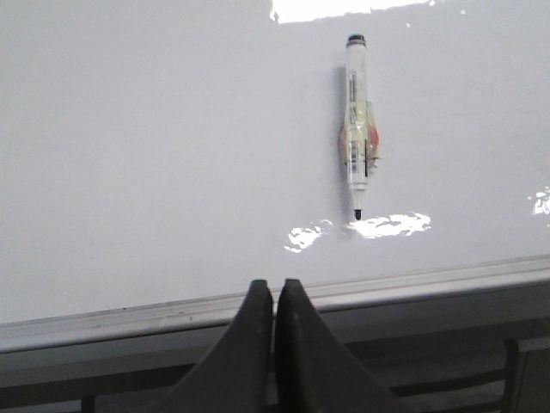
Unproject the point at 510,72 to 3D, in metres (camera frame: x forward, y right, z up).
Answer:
(0.345, 0.190, 0.094)

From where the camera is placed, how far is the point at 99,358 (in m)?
0.327

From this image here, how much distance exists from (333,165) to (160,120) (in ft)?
0.462

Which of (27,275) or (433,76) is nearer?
(27,275)

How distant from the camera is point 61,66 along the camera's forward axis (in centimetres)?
33.8

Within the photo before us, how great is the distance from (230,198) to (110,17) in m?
0.175

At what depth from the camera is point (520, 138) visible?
0.338m

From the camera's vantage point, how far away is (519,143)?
0.337 metres

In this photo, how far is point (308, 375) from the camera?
7.1 cm

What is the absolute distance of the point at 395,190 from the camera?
1.082 ft

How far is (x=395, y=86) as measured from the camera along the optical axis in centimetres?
34.2

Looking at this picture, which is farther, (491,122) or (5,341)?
(491,122)

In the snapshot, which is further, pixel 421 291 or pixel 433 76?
pixel 433 76

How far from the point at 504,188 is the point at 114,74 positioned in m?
0.318

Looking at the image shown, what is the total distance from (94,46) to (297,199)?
7.98 inches

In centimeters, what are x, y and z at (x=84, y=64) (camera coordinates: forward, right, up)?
(33.9, -15.1, 9.9)

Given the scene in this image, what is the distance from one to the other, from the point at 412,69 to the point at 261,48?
4.84 inches

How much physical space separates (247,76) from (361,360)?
0.271 metres

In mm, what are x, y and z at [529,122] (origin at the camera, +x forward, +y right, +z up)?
(340, 202, 53)

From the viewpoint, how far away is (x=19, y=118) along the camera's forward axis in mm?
333

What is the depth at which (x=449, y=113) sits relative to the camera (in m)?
0.340
